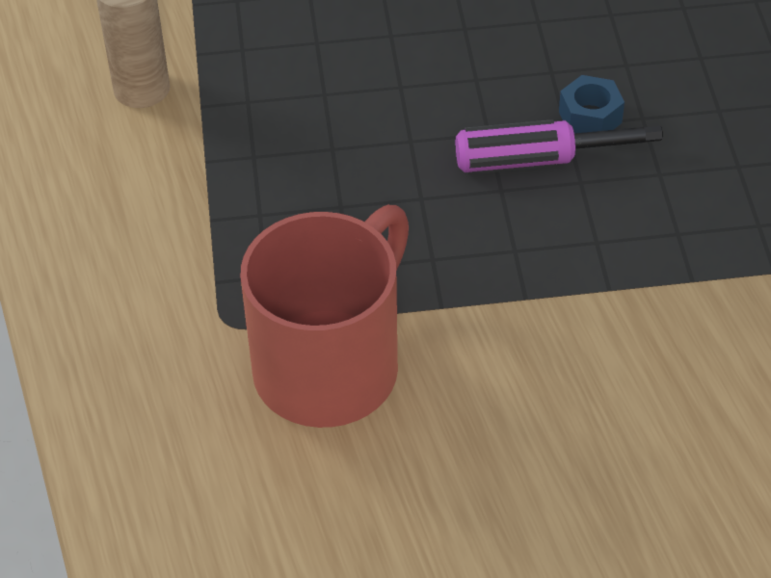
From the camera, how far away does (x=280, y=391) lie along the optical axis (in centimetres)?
88.0

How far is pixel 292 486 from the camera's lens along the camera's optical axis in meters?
0.872

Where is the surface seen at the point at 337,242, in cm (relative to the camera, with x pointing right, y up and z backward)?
(-2.4, 2.3, -89.3)

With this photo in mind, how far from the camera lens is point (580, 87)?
1023 mm

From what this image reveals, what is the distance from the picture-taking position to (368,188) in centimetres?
99.8

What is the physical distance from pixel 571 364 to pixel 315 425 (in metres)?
0.136

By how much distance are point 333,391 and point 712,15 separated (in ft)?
1.238

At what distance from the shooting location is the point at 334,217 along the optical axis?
87.9 centimetres

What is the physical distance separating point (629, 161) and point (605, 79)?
2.08 inches

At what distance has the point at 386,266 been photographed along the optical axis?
2.860 ft

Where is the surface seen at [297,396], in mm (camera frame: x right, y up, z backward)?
(-43, -53, -877)

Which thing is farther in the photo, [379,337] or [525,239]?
[525,239]

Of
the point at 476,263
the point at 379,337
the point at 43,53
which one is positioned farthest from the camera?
the point at 43,53

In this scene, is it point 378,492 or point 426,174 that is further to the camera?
point 426,174

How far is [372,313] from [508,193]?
0.597 ft

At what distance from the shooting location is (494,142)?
98.5 cm

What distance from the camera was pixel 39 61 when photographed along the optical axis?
106.9 centimetres
